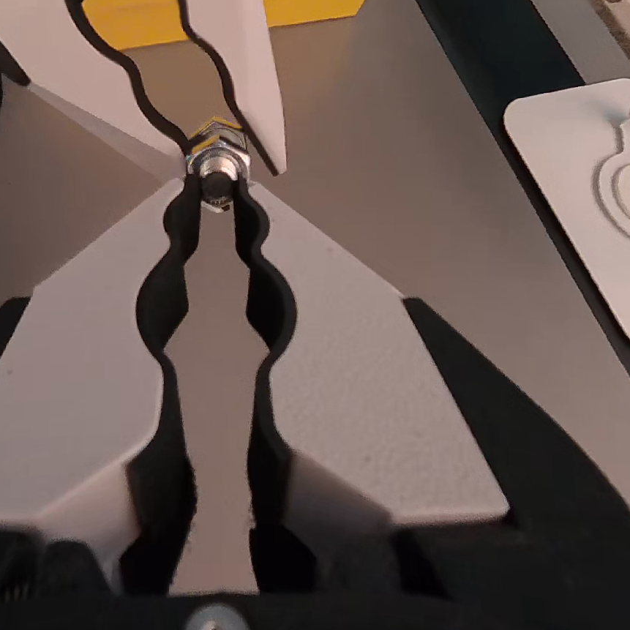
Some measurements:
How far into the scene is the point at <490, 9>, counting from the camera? 53.8cm or so.
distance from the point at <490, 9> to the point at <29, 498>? Best guess: 59.4cm.
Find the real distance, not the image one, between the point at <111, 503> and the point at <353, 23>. Looks like 50.2cm.
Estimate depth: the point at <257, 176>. I'd say 41.5cm.
